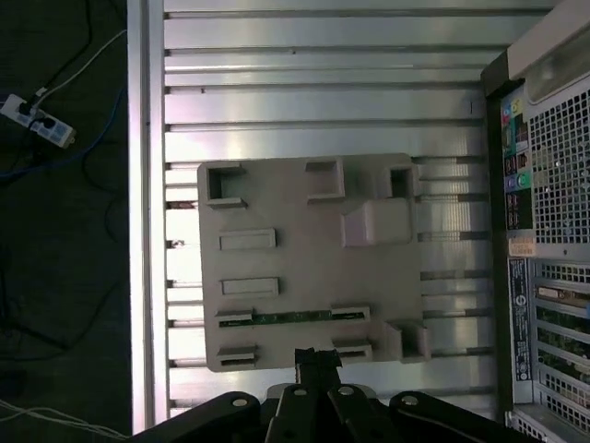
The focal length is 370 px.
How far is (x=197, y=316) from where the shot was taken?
36.7 cm

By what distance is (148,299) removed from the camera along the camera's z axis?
368 mm

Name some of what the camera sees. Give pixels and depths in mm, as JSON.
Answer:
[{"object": "grey fixture plate", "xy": [295, 197], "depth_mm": 365}]

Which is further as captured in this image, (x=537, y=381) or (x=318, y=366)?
(x=537, y=381)

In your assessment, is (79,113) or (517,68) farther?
(79,113)

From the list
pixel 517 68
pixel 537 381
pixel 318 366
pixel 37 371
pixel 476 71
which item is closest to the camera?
pixel 318 366

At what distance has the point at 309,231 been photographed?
364 millimetres

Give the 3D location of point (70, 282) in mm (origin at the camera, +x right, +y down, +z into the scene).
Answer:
(-728, 184, 1172)

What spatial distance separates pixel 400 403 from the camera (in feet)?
0.361

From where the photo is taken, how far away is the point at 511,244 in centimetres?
35.3

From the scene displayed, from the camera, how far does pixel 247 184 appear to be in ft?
1.199

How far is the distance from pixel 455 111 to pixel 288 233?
219mm

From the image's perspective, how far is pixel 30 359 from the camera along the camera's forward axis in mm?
1162

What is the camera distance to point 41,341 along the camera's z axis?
1164 mm

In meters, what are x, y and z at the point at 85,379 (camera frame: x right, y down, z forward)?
(-0.677, 0.496, 1.165)

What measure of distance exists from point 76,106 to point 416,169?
1251 millimetres

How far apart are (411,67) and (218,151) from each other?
22.2 centimetres

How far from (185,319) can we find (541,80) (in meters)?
0.393
